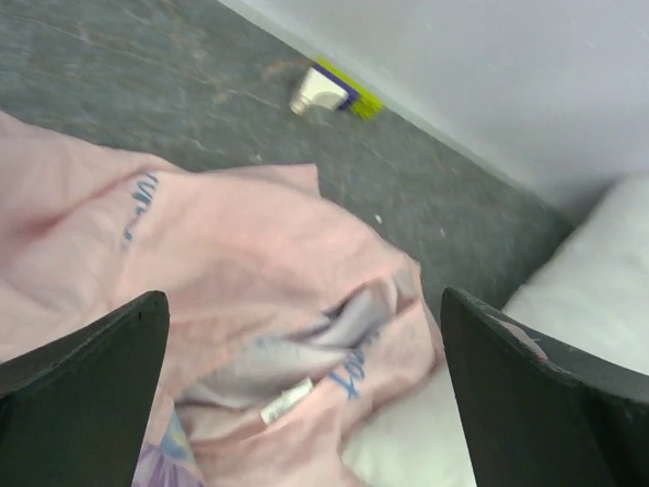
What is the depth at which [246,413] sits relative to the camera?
0.400m

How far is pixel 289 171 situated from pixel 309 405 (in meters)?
0.238

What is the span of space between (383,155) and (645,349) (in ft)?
1.106

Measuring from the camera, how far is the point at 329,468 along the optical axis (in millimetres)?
418

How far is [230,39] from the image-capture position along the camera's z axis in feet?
1.673

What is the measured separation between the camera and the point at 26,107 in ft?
1.297

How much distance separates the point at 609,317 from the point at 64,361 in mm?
514

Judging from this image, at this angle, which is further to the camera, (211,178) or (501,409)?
(211,178)

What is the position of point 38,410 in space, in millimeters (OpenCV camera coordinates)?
(-47, 28, 76)

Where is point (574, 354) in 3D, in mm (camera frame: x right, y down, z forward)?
(50, 22, 95)

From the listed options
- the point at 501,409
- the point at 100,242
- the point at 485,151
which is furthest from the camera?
the point at 485,151

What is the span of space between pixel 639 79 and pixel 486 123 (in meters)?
0.169

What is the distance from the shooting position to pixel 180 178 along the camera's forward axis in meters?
0.391

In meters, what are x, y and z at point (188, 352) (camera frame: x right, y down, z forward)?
(-0.114, 0.091, 0.392)

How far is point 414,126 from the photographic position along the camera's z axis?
0.619 metres

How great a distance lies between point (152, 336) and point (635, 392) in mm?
112

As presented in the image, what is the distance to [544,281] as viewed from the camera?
53.2 centimetres

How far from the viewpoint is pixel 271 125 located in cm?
51.3

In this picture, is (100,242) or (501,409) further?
(100,242)

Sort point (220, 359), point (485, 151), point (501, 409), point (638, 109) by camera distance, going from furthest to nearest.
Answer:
1. point (485, 151)
2. point (638, 109)
3. point (220, 359)
4. point (501, 409)

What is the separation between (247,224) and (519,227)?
0.429 meters

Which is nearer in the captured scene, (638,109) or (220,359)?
(220,359)

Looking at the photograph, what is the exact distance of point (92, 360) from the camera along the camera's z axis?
0.094 metres
